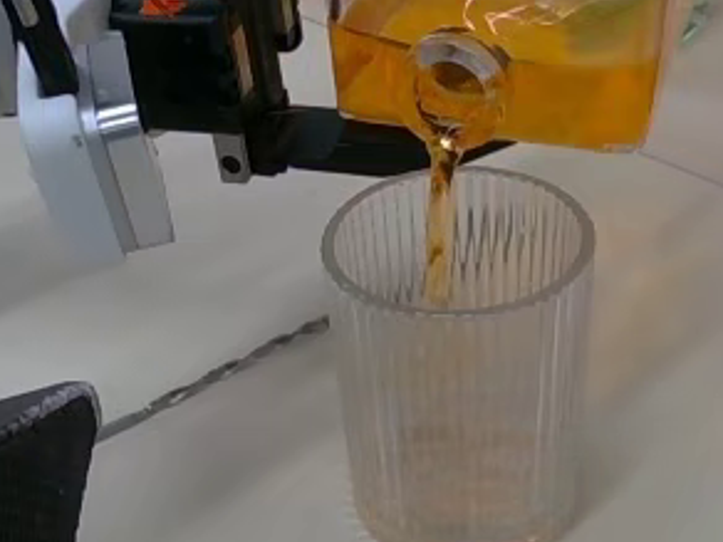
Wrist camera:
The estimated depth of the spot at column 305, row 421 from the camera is 32.6 cm.
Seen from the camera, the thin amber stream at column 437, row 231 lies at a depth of 27.2 cm.
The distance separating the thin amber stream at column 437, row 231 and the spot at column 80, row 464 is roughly 18.4 cm.
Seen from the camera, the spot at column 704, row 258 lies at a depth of 38.4 cm.
